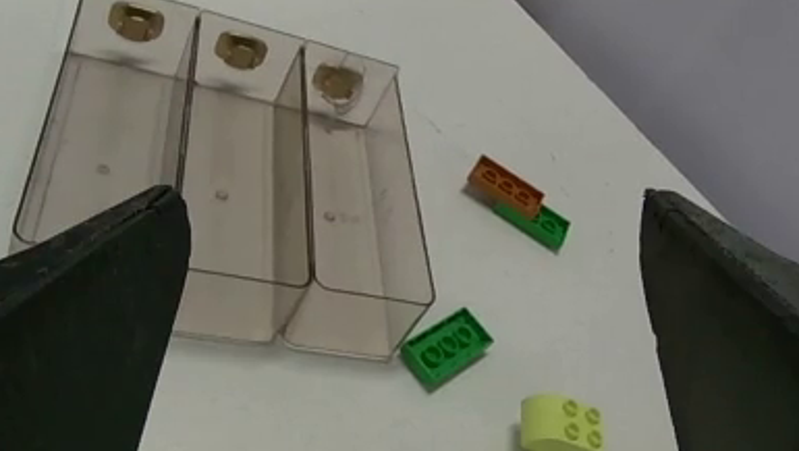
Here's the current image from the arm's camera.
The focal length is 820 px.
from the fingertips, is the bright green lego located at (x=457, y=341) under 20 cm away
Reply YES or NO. NO
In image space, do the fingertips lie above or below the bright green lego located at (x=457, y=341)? above
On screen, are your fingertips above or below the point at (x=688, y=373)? above
